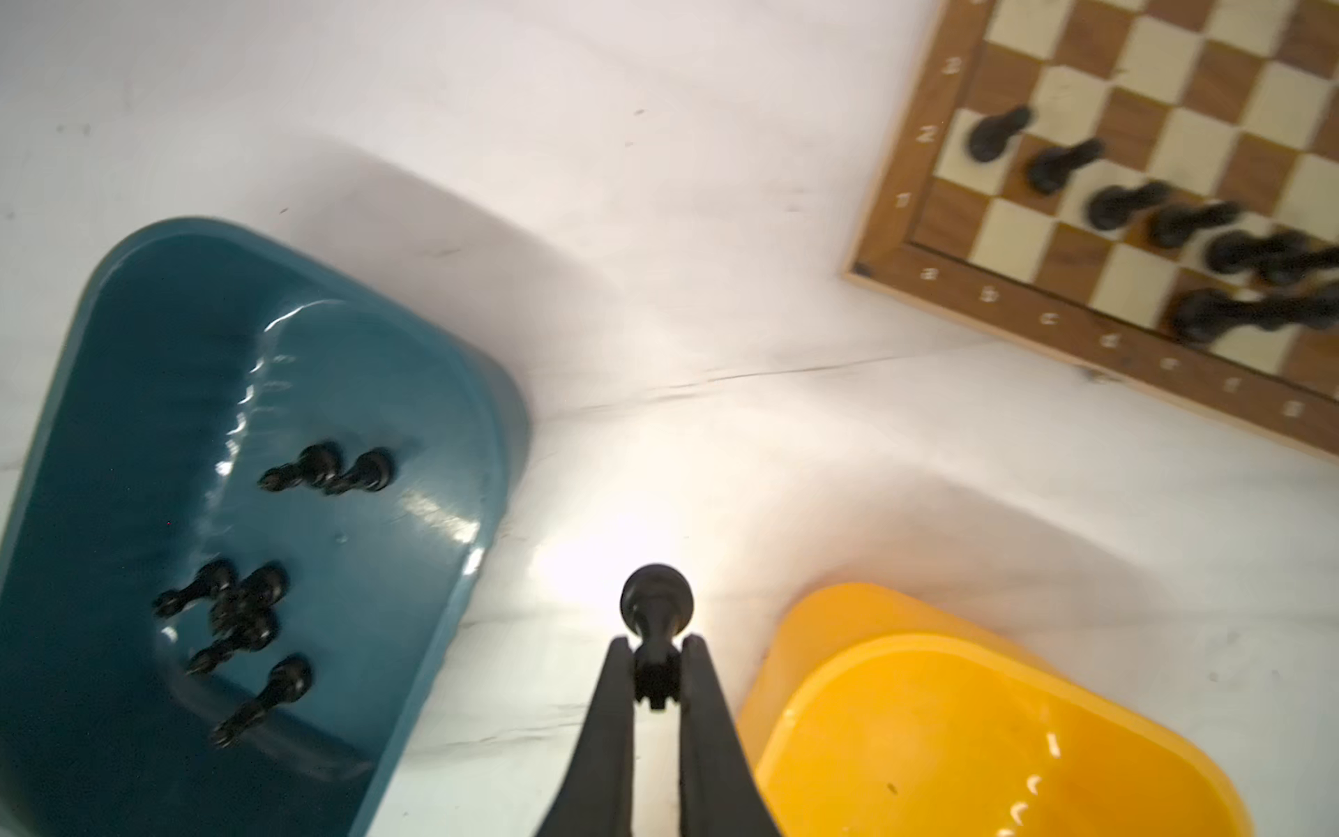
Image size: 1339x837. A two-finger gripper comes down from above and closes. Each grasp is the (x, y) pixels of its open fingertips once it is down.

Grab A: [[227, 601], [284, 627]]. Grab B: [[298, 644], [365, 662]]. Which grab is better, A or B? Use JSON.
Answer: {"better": "A", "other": "misses"}

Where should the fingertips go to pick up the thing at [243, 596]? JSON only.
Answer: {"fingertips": [[232, 580], [288, 596]]}

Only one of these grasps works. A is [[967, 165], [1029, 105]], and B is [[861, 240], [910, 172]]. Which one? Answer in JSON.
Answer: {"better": "A", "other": "misses"}

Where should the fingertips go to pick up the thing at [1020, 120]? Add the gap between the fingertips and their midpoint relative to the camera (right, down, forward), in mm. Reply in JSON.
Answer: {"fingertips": [[973, 171], [1025, 100]], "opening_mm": 30, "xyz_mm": [134, -94, 181]}

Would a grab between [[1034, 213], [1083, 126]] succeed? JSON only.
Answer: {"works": true}

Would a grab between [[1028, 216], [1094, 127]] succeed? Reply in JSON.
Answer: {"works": true}

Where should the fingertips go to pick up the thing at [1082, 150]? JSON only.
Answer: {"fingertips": [[1021, 227], [1094, 110]]}

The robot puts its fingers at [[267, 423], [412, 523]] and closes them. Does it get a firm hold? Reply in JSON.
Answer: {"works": true}

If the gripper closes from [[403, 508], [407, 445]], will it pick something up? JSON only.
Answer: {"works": false, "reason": "slips"}

